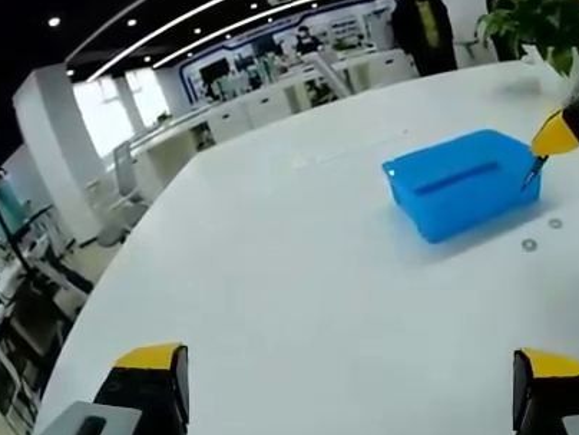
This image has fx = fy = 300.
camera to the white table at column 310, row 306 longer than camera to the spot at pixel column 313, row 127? No.
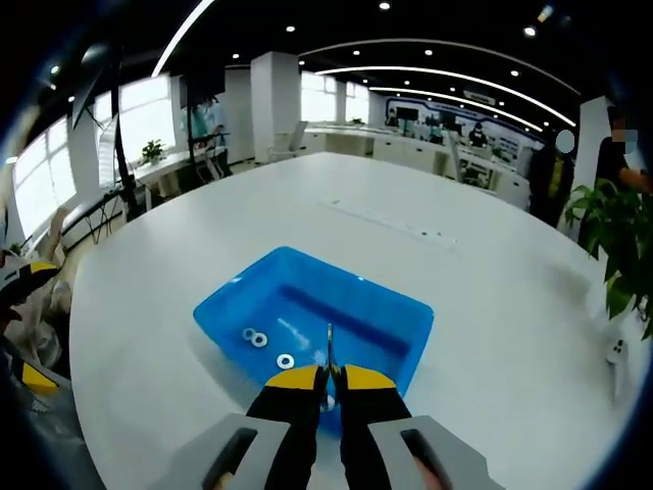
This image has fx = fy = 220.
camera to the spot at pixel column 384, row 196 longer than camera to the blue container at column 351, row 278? Yes.
